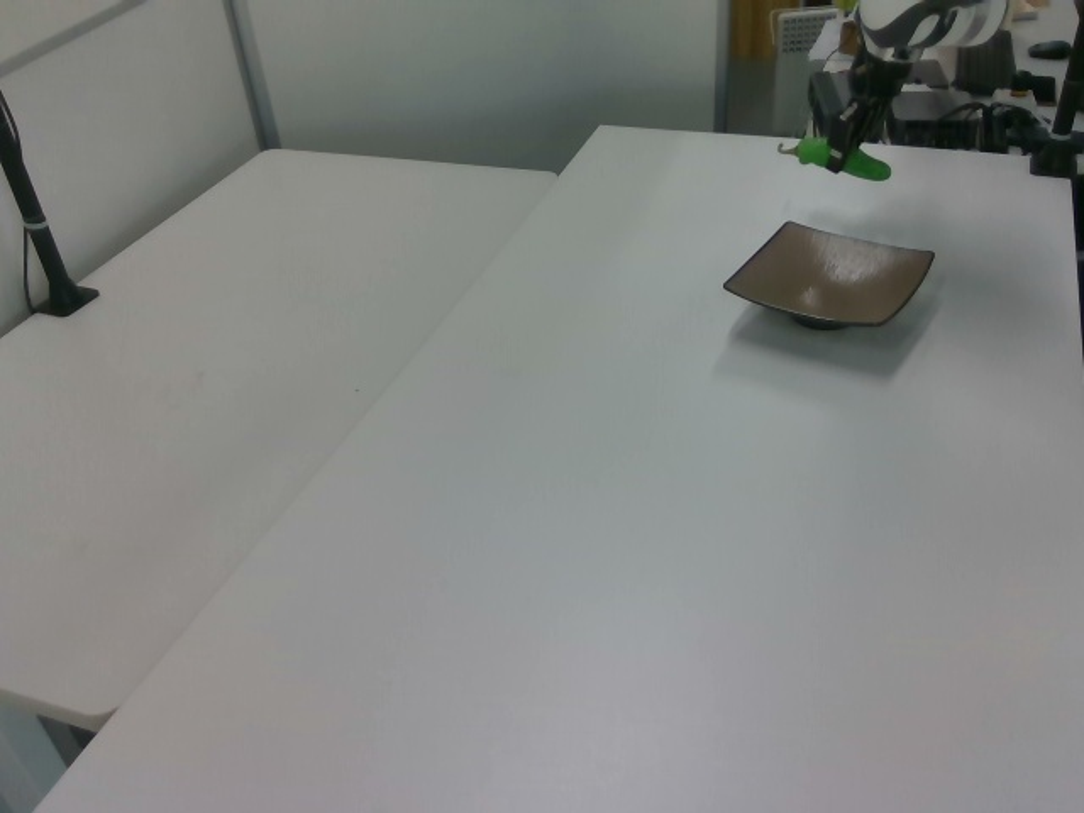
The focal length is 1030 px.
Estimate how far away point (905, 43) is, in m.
1.231
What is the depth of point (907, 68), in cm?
138.1
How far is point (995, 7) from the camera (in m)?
1.228
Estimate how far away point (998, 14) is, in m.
1.234
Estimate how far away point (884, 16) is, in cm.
121.0
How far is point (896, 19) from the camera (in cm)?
120.2
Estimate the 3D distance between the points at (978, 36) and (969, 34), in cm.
1.5
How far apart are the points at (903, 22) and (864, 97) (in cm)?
20.8
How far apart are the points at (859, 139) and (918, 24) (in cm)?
30.4
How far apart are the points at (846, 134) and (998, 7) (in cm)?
25.1
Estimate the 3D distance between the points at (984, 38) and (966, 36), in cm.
3.1
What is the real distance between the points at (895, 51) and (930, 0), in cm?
19.1
